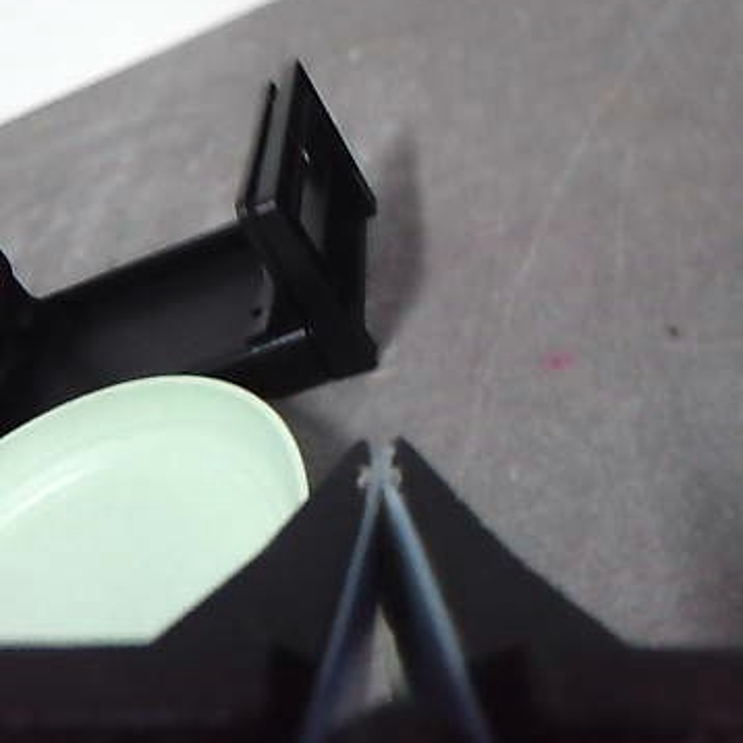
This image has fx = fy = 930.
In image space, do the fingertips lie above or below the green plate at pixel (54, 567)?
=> above
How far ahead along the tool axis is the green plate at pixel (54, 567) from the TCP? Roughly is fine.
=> 16 cm
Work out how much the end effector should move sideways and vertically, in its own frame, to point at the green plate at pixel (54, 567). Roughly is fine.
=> left: 12 cm, down: 14 cm
